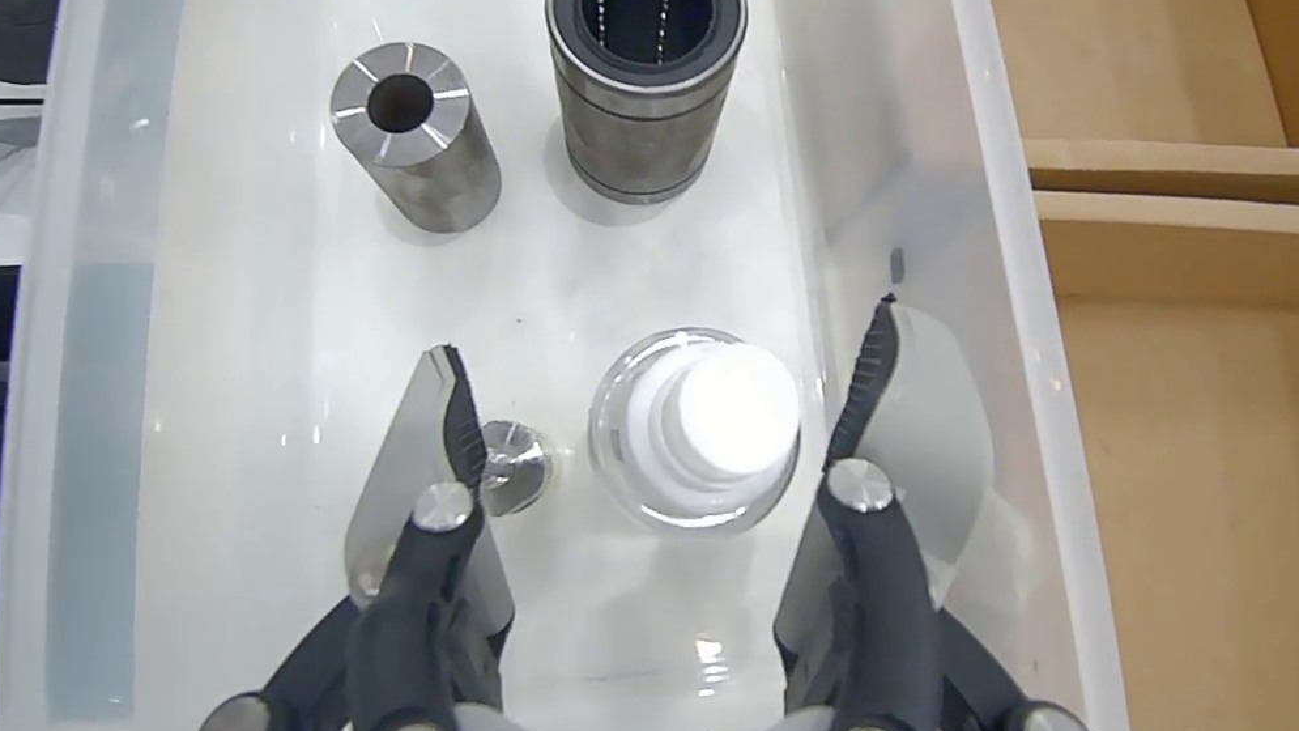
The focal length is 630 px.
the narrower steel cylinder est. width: 0.036 m
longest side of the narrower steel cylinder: 0.058 m
